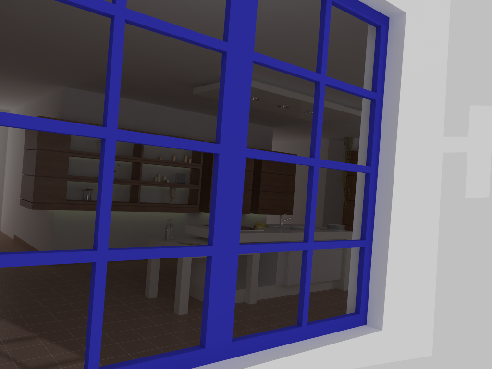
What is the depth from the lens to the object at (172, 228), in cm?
478.4
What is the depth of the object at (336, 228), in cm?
580.6
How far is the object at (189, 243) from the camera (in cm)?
449.7
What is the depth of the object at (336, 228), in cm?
580.6
